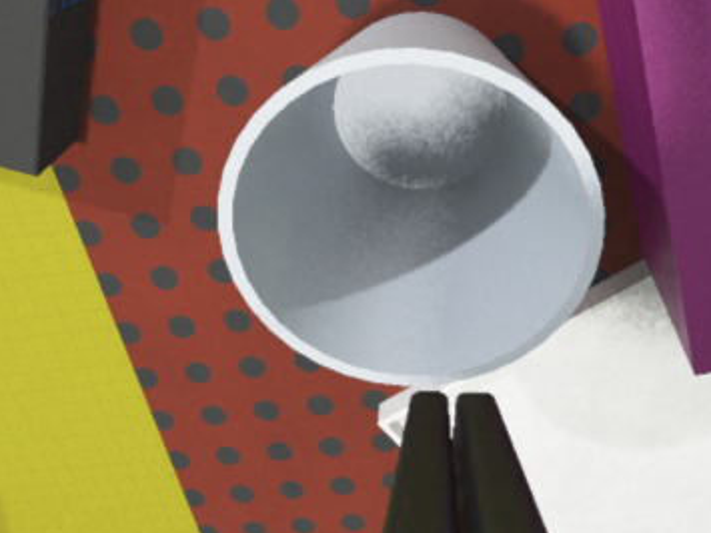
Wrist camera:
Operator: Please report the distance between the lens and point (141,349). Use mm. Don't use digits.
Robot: Two hundred ninety-six millimetres.
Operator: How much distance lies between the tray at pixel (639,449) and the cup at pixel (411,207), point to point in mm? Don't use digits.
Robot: One hundred thirty-seven millimetres.
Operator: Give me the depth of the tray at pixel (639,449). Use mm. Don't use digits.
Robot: Two hundred ninety-three millimetres.
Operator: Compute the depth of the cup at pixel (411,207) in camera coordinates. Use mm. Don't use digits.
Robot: Two hundred thirty-six millimetres.
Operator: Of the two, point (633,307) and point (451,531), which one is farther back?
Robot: Point (633,307).
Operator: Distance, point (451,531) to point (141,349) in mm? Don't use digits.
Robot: Two hundred twenty-four millimetres.
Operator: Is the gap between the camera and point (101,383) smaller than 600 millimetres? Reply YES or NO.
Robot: YES.
